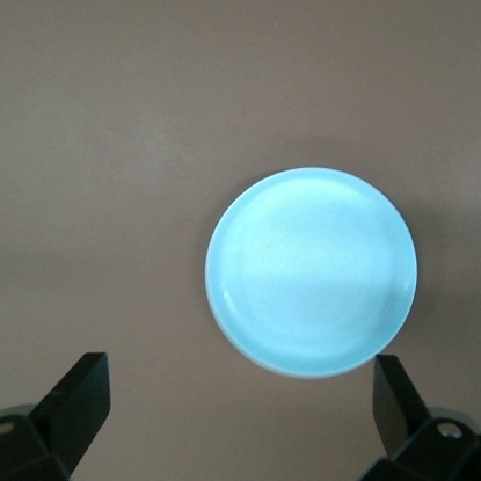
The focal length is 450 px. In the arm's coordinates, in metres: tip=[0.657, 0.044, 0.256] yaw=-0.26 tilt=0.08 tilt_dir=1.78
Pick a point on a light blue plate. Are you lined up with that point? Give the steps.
Light blue plate: at (313, 263)
Spot straight below the gripper: (268, 272)
Gap right in the picture ~ 0.041 m
Gap up in the picture ~ 0.008 m
Picture right, in the arm's axes = (cos(yaw), sin(yaw)) = (cos(-0.26), sin(-0.26)) = (0.966, -0.257)
Picture up, in the arm's axes = (-sin(yaw), cos(yaw)) = (0.257, 0.966)
Move = gap right * picture right + gap up * picture up = 0.041 * (0.966, -0.257) + 0.008 * (0.257, 0.966) = (0.042, -0.003) m
Target = tip + move = (0.657, 0.044) + (0.042, -0.003) = (0.699, 0.041) m
Length of the move = sqrt(0.042**2 + (-0.003)**2) = 0.042 m
Lined up (within 0.02 m)? 0.042 >= 0.02, so no
